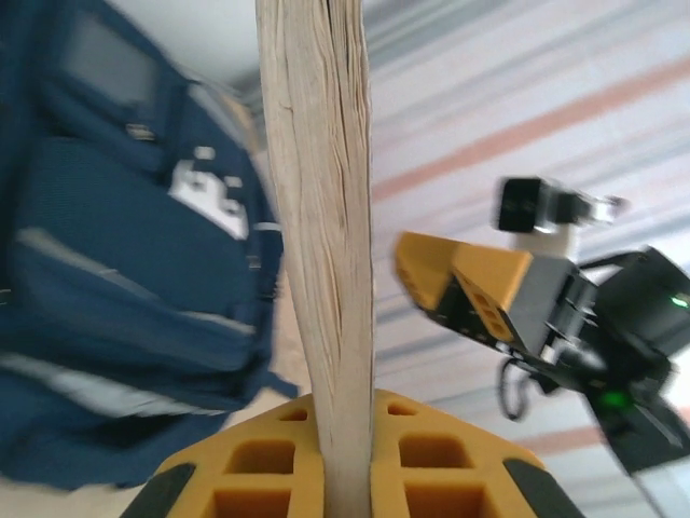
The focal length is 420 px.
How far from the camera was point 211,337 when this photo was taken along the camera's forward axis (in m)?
0.38

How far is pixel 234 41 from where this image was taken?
2.325ft

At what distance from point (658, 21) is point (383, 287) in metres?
0.60

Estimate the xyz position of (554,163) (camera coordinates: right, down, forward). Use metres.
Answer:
(0.355, -0.154, 0.691)

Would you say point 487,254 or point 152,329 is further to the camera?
point 152,329

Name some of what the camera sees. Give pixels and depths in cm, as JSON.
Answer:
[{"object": "bag", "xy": [97, 259], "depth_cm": 29.7}]

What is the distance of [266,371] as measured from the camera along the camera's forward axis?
437mm

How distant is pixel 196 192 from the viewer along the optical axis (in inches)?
17.00

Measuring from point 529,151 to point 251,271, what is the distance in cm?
51.1

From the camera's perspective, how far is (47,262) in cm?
26.7

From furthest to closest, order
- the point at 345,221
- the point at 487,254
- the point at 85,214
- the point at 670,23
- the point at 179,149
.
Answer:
the point at 670,23, the point at 179,149, the point at 85,214, the point at 487,254, the point at 345,221

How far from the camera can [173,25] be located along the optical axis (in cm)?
62.1

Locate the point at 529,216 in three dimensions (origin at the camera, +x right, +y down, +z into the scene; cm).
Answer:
(13.7, -2.9, 30.3)

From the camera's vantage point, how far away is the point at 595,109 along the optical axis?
665 mm

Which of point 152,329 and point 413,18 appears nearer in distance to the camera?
point 152,329

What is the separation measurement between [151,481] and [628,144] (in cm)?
79.4

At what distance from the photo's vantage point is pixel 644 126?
64.7 centimetres

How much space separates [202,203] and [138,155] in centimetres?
8.2
